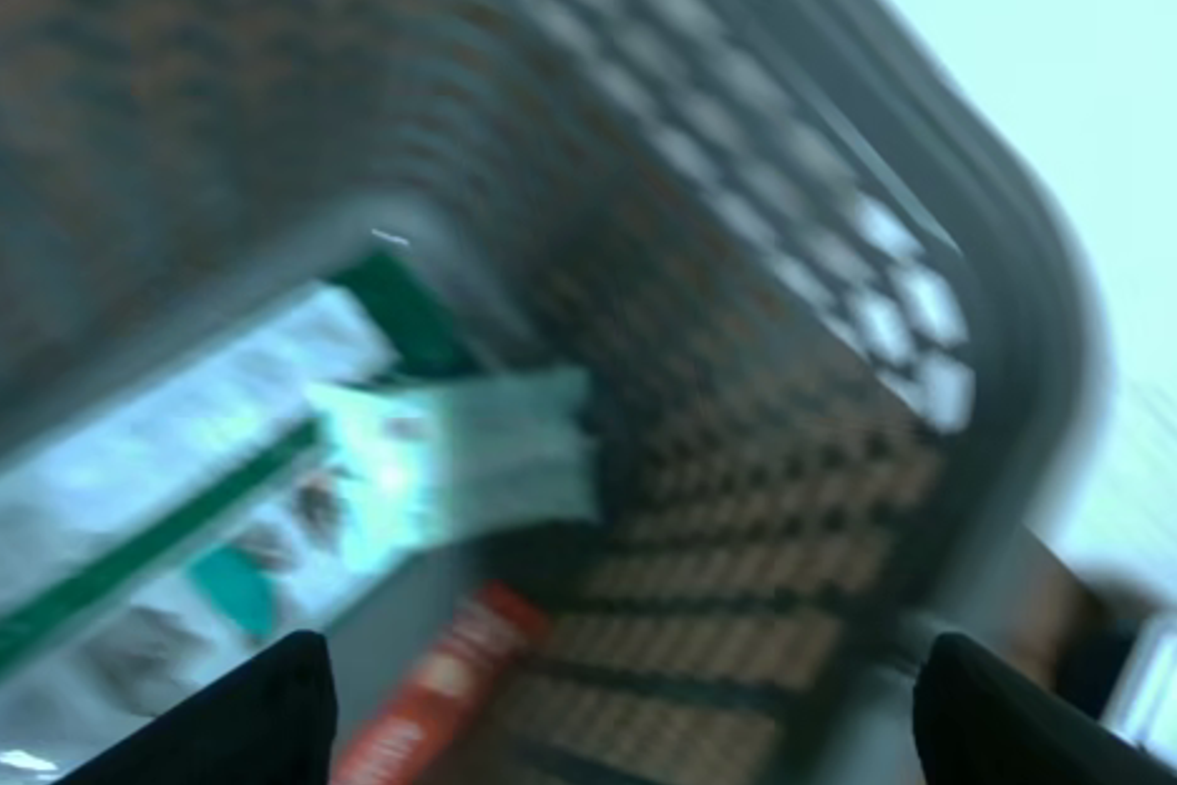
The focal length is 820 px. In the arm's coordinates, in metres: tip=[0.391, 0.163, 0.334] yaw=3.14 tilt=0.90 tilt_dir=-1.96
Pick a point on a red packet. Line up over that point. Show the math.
Red packet: at (438, 700)
Where the gripper would land: (317, 687)
Error right in the image: about 0.054 m
Error up in the image: about -0.005 m
Image right, in the arm's axes = (cos(yaw), sin(yaw)) = (cos(3.14), sin(3.14)) = (-1.000, 0.002)
Image up, in the arm's axes = (-sin(yaw), cos(yaw)) = (-0.002, -1.000)
Move = error right * image right + error up * image up = 0.054 * (-1.000, 0.002) + (-0.005) * (-0.002, -1.000) = (-0.054, 0.005) m
Goal = tip + move = (0.391, 0.163) + (-0.054, 0.005) = (0.337, 0.168) m
Distance to move = sqrt((-0.054)^2 + 0.005^2) = 0.054 m
Lined up before the move (within 0.02 m)? 0.054 >= 0.02, so no
